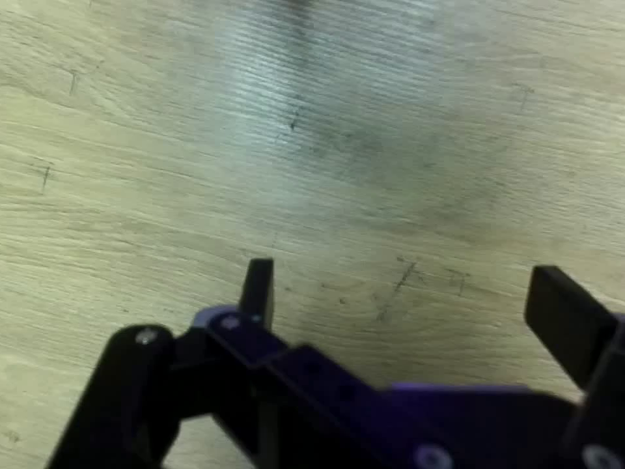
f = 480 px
[request] How far is the point at (390,370) from me, looking through this camera? Round it.
[reply] 31 centimeters
[request] How far is the point at (573,107) from me, looking through this camera? Round it.
[reply] 30 centimeters
[request] How far is the point at (362,49) from me, looking through this camera? Round it.
[reply] 30 centimeters
[request] How far is the point at (563,334) from me, looking through this camera? Round it.
[reply] 14 centimeters
[request] How far is the point at (269,363) from me, looking through this camera? Round it.
[reply] 9 centimeters
[request] How far is the point at (56,260) from me, looking through this camera? Round it.
[reply] 31 centimeters
[request] Let me know the depth of the point at (226,56). Round it.
[reply] 30 centimeters
[request] How far would I have to move to get from the point at (563,334) to the point at (269,363) in a straight line? Round it.
[reply] 9 centimeters
